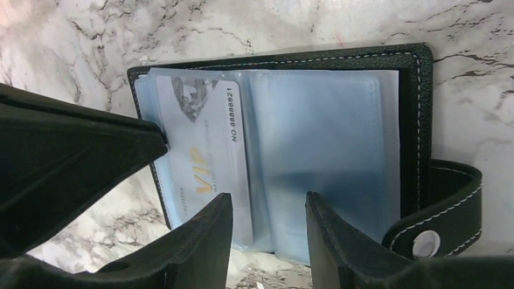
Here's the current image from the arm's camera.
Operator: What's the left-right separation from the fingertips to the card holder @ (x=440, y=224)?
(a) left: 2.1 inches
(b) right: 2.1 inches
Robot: (b) right: 2.1 inches
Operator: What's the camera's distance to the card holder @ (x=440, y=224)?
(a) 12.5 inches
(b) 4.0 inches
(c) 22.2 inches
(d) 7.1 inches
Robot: (b) 4.0 inches
